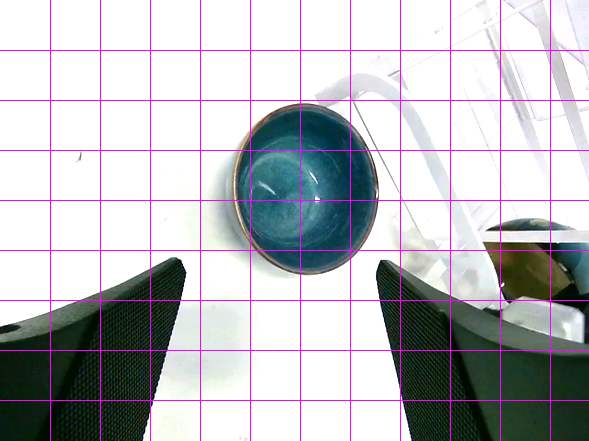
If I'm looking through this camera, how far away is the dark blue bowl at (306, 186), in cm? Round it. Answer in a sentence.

The dark blue bowl at (306, 186) is at a depth of 36 cm.

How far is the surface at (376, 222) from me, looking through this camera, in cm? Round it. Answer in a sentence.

In this image, the depth of the surface at (376, 222) is roughly 42 cm.

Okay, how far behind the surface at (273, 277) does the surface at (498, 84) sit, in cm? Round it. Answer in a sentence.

The front-to-back separation from the surface at (273, 277) back to the surface at (498, 84) is 19 cm.

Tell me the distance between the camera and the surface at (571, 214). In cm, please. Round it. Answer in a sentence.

The photo places the surface at (571, 214) at a depth of 66 cm.

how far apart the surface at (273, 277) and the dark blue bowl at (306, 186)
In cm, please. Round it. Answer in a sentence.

The surface at (273, 277) and the dark blue bowl at (306, 186) are 10 cm apart.

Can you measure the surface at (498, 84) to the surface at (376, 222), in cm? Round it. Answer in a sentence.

The 3D distance between the surface at (498, 84) and the surface at (376, 222) comes to 33 cm.

